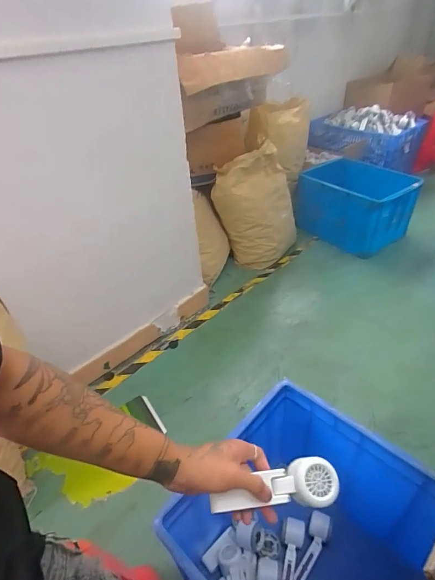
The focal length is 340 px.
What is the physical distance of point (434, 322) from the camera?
144.0 centimetres

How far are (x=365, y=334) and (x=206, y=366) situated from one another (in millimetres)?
671

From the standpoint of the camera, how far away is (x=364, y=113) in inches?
94.60

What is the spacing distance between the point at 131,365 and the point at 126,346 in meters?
0.079

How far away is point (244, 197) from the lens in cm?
157.2

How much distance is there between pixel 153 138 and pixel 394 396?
1.182 meters

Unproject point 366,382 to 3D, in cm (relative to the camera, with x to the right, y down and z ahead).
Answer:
(53.8, 33.3, 124.2)

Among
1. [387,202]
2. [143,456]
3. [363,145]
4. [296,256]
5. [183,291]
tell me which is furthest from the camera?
[363,145]

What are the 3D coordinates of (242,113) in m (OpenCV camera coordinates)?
(0.108, -0.750, 1.460)

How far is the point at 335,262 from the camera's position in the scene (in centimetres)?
181.7

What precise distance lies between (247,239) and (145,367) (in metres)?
0.785

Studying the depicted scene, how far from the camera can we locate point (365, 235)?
1.975m

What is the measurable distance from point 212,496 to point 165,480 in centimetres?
6.1

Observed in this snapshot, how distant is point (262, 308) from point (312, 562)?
0.958 meters

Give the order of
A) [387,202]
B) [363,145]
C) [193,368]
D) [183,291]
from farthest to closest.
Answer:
[363,145], [387,202], [183,291], [193,368]

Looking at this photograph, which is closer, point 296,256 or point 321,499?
point 321,499

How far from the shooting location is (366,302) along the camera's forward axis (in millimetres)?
1587

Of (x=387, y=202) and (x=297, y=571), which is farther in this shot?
(x=387, y=202)

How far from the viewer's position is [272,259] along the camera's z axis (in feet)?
5.945

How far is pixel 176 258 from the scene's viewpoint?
4.706ft

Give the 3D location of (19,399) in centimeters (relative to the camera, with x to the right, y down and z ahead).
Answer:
(-20.3, 11.2, 35.4)

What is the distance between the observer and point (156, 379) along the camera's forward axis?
1321mm

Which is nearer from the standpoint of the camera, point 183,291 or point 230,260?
point 183,291
